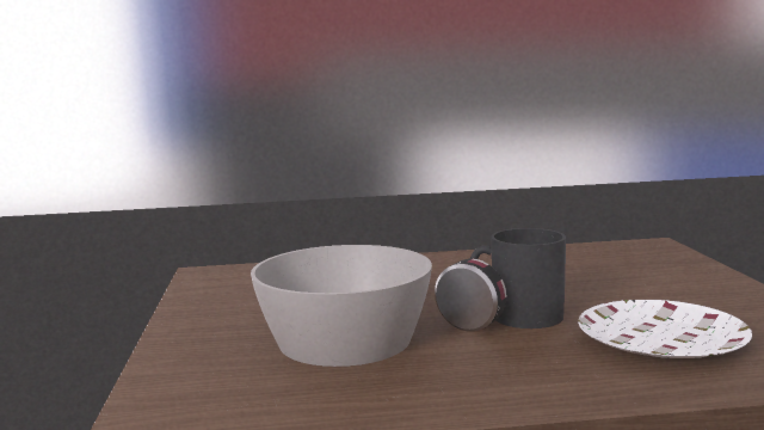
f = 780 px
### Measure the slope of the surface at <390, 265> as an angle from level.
76°.

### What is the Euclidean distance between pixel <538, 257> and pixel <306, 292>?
30 cm.

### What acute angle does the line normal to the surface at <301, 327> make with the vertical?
73°.

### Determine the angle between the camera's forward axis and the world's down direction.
78°.

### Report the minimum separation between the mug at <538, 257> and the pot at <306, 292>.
7 cm.

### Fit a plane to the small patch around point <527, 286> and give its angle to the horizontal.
89°.

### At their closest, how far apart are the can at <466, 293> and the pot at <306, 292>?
2 cm.

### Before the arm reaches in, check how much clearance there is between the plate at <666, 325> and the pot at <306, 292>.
18 cm.

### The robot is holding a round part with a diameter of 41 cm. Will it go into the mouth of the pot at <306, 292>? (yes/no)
No.

